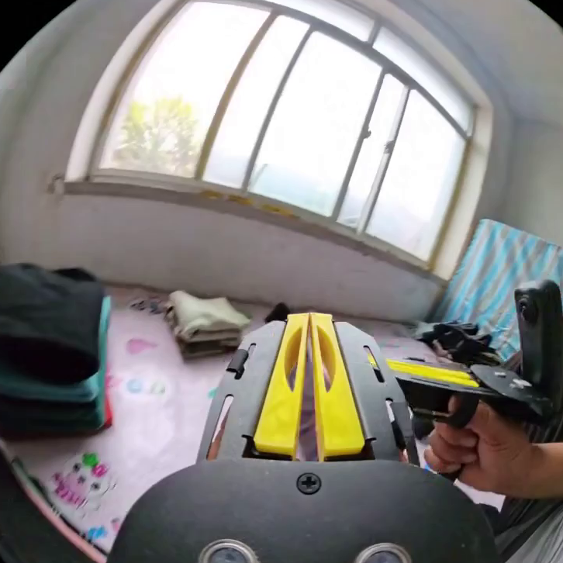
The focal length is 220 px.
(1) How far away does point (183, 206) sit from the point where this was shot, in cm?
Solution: Depth: 110.2 centimetres.
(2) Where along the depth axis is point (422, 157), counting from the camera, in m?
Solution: The camera is 1.678 metres from point (422, 157).
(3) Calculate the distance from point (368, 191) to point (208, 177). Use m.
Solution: ~1.181 metres
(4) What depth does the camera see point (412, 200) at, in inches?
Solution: 70.7 inches, roughly.
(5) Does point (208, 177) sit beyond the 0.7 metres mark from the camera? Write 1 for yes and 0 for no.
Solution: 1
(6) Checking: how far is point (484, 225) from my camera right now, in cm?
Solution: 157.4 centimetres or so.
